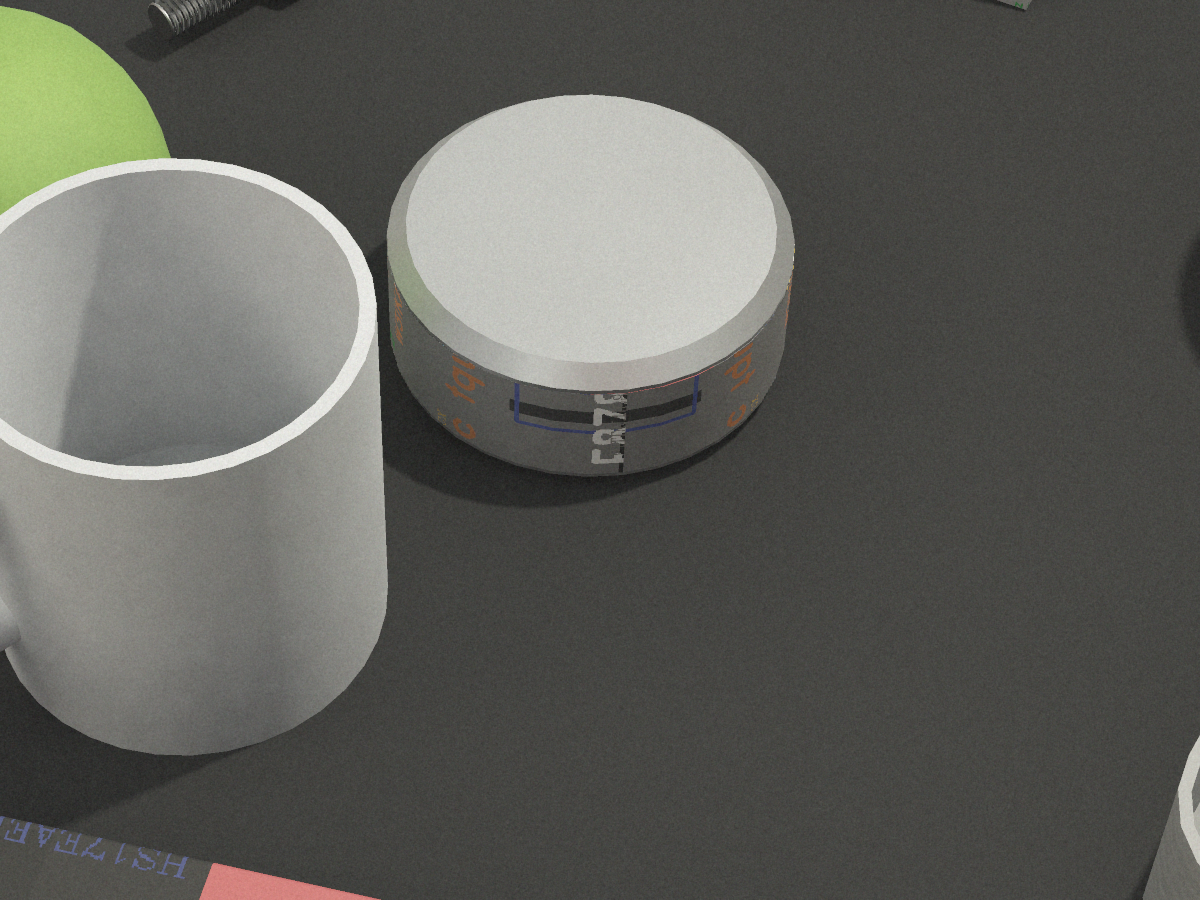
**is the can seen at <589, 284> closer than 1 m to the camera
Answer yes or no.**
Yes.

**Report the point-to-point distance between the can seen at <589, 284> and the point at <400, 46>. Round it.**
Approx. 0.12 m.

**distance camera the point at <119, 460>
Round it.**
Approx. 0.61 m.

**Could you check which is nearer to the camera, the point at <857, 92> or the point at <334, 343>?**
The point at <334, 343>.

